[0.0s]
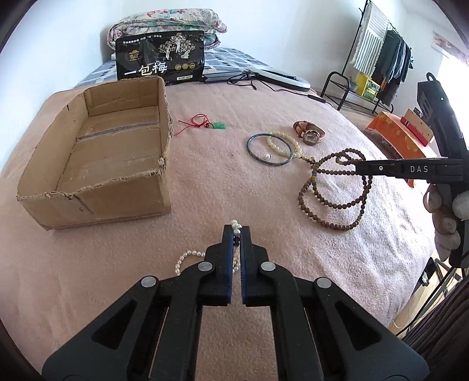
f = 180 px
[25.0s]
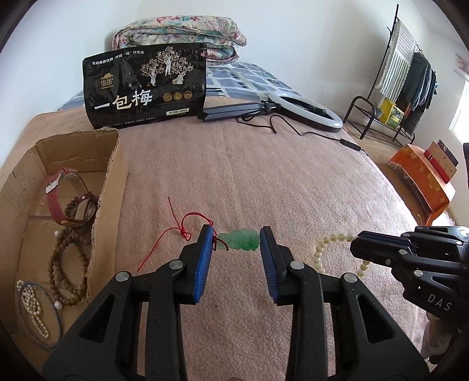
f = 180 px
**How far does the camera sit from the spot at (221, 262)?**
15.8 cm

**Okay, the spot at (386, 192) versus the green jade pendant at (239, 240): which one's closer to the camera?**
the green jade pendant at (239, 240)

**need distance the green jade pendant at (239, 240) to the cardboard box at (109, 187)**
11.7 cm

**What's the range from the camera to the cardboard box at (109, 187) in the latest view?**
12.9 cm

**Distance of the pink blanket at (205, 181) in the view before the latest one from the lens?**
20.5 cm

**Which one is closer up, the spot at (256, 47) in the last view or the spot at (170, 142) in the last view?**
the spot at (170, 142) in the last view

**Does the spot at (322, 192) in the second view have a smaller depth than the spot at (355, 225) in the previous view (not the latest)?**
no

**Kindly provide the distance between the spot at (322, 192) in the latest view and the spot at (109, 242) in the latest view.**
27.6 cm

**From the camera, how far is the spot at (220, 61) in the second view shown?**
86.2 cm

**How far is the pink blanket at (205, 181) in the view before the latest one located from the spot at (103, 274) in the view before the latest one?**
14.9 cm

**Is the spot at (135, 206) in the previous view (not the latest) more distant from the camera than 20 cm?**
no

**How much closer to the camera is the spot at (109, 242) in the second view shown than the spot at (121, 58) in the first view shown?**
16.1 cm

